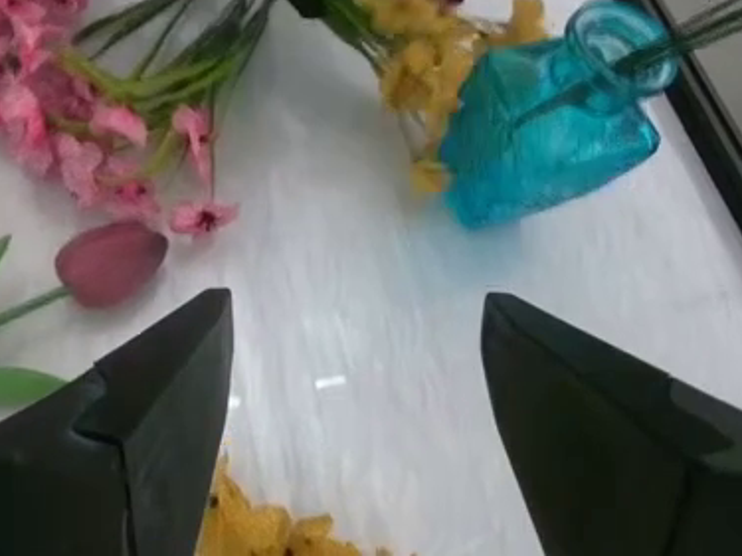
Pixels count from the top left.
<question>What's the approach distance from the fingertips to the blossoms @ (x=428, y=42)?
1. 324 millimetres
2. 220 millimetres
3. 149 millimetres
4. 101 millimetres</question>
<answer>2</answer>
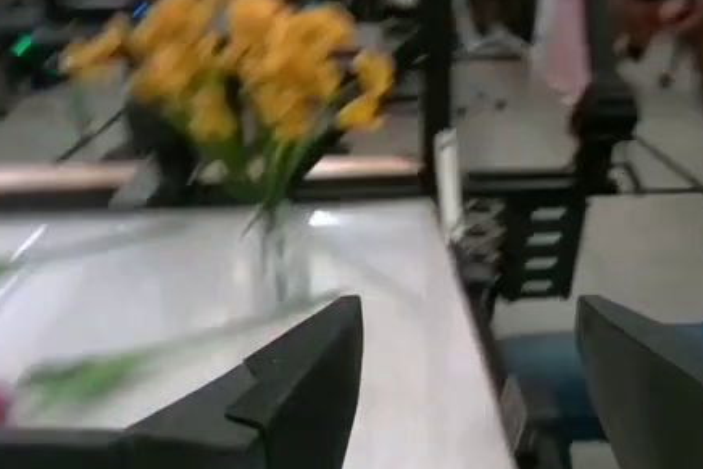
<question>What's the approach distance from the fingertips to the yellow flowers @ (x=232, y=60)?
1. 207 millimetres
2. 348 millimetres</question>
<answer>2</answer>
